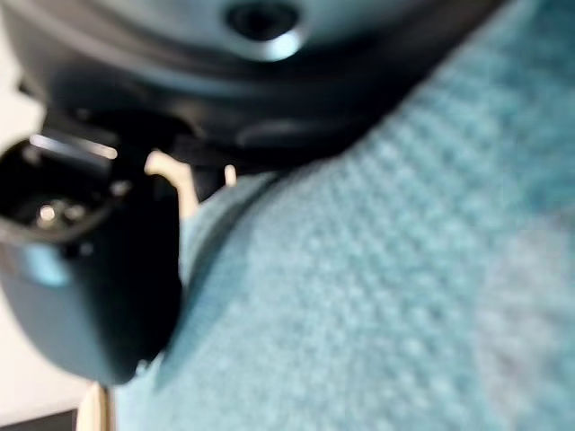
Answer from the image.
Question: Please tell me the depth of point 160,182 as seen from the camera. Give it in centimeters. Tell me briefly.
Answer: The camera sees point 160,182 at a depth of 6.9 cm.

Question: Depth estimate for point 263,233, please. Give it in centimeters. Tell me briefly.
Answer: Seen from the camera, point 263,233 lies at a depth of 7.1 cm.

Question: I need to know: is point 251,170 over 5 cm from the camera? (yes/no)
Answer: yes

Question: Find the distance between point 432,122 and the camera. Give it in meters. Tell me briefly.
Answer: In camera coordinates, point 432,122 has a depth of 0.049 m.

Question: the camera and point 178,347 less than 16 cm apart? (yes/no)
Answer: yes

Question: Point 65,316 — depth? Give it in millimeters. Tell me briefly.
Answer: Along the camera's viewing axis, point 65,316 is 66 mm out.

